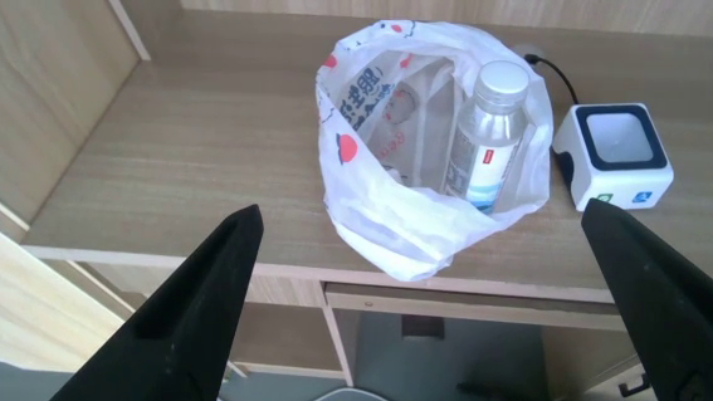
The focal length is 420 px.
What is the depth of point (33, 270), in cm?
51.5
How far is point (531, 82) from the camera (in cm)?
50.1
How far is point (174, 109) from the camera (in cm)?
56.3
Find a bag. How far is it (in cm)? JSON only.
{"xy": [397, 73], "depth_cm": 54.2}
